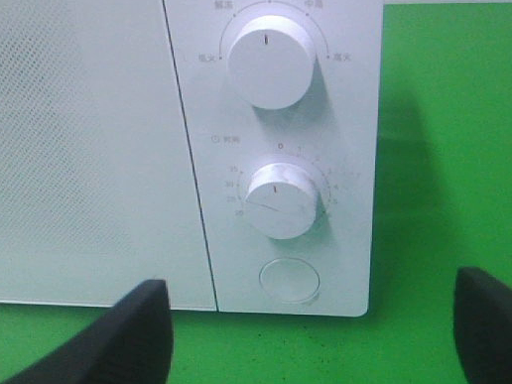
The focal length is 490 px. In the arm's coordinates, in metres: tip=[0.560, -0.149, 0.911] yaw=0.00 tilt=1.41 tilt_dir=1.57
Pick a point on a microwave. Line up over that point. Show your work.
Microwave: at (183, 103)
Where the gripper would land: below the image
Offset right in the image ≈ -0.057 m
Offset up in the image ≈ 0.135 m
Image right, in the arm's axes = (cos(yaw), sin(yaw)) = (cos(0.00), sin(0.00)) = (1.000, 0.000)
Image up, in the arm's axes = (-sin(yaw), cos(yaw)) = (0.000, 1.000)
Move = offset right * image right + offset up * image up = -0.057 * (1.000, 0.000) + 0.135 * (0.000, 1.000) = (-0.057, 0.135) m
New position = tip + move = (0.560, -0.149) + (-0.057, 0.135) = (0.503, -0.014) m
Distance to move = sqrt((-0.057)^2 + 0.135^2) = 0.147 m
Lined up before the move (within 0.02 m)? 0.147 >= 0.02, so no
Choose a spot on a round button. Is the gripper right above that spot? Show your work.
Round button: at (289, 279)
Where the gripper would land: below the image
Offset right in the image ≈ -0.003 m
Offset up in the image ≈ 0.132 m
Image right, in the arm's axes = (cos(yaw), sin(yaw)) = (cos(0.00), sin(0.00)) = (1.000, 0.000)
Image up, in the arm's axes = (-sin(yaw), cos(yaw)) = (0.000, 1.000)
Move = offset right * image right + offset up * image up = -0.003 * (1.000, 0.000) + 0.132 * (0.000, 1.000) = (-0.003, 0.132) m
New position = tip + move = (0.560, -0.149) + (-0.003, 0.132) = (0.557, -0.017) m
Distance to move = sqrt((-0.003)^2 + 0.132^2) = 0.132 m
Lined up (within 0.02 m)? 0.132 >= 0.02, so no
